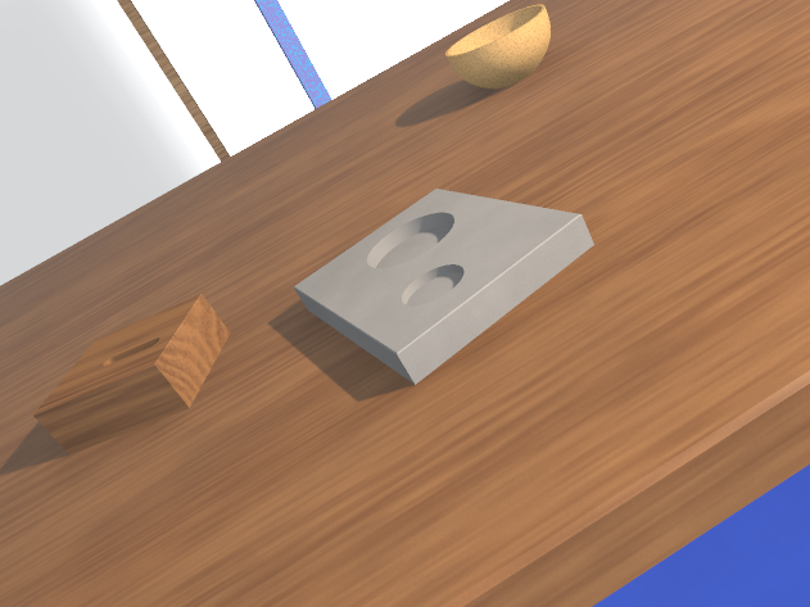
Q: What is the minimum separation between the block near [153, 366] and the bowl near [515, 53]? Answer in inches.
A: 11.2
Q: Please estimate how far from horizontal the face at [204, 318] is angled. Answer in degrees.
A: 90
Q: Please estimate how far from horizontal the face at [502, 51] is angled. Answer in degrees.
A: 83
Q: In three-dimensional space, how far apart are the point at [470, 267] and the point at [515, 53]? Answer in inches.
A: 12.0
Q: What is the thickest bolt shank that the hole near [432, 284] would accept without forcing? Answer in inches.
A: 1.2
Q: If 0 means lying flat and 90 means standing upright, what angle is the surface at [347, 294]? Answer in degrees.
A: 0
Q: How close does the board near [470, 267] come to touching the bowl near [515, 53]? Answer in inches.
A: 7.6
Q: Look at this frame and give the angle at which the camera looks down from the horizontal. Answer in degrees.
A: 25
